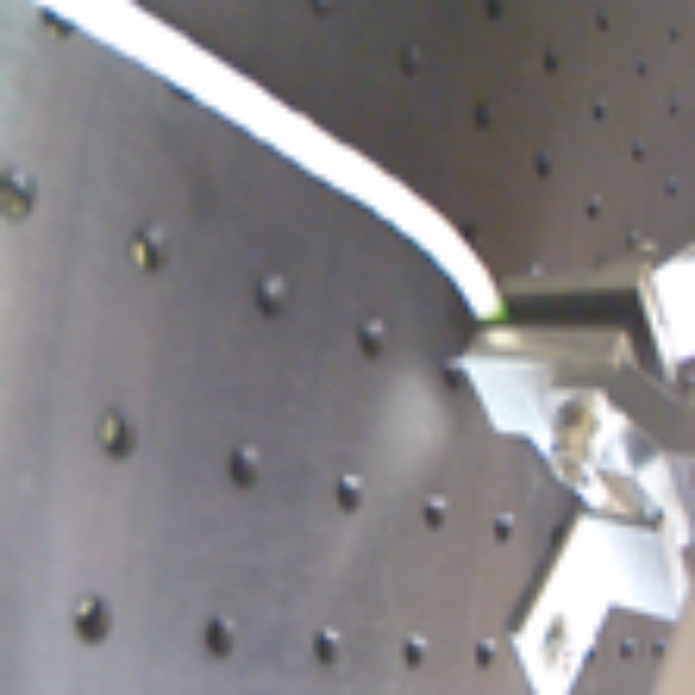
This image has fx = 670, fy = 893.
How far off is the surface at (128, 309) from whoever took this picture in inches? Answer: 4.3in.
distance camera the surface at (397, 322)
Answer in inches. Answer: 5.6in.
The surface at (222, 247) — depth in inches? Answer: 4.7in.
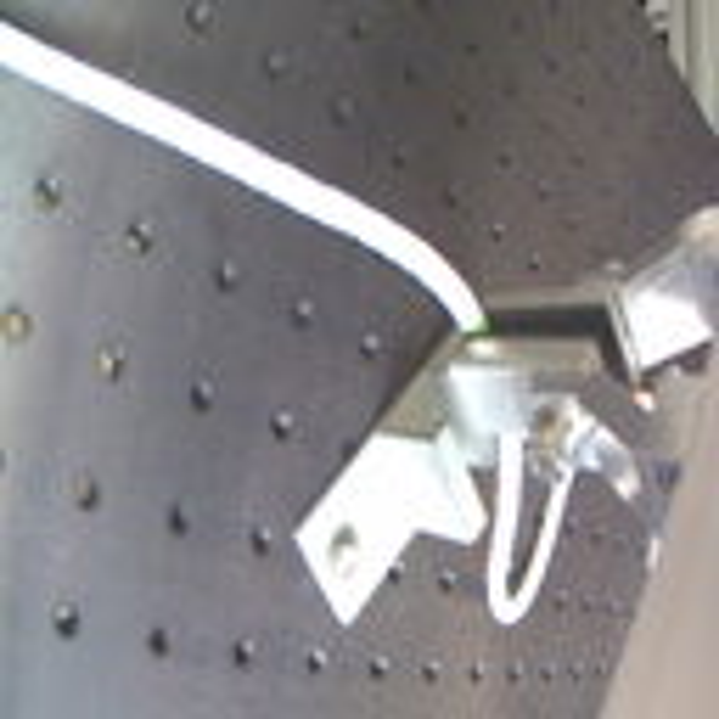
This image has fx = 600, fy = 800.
How far off is the fixture seen at (390, 502) from whoever took this picture in inches? Answer: 7.2in.
distance camera the surface at (356, 345)
Answer in inches. Answer: 7.1in.
The surface at (396, 570) — depth in inches? Answer: 7.5in.
